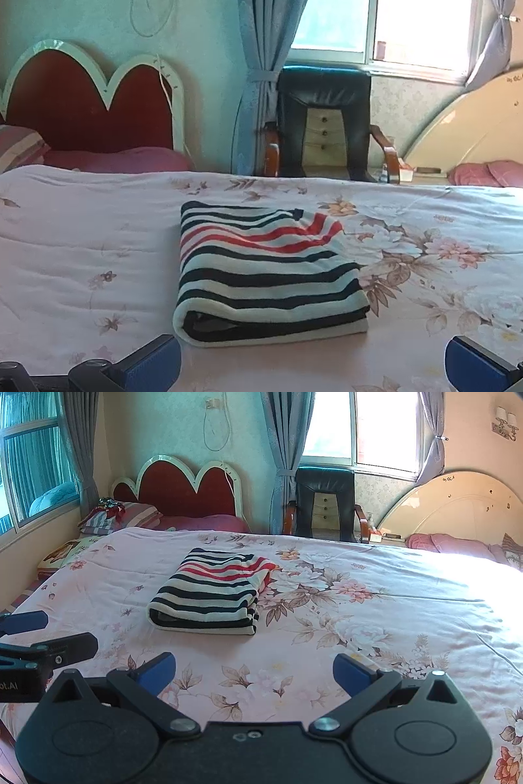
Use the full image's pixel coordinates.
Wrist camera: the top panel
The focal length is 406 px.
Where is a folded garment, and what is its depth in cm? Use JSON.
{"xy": [269, 279], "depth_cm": 46.0}
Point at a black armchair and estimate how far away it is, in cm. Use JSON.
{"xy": [323, 122], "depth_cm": 184.9}
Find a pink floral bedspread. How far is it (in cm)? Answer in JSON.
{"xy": [44, 257], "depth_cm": 51.3}
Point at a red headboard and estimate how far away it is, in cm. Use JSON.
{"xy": [88, 101], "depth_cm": 172.7}
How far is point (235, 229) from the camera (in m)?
0.567
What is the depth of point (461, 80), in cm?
193.3
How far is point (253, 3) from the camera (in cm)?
156.3
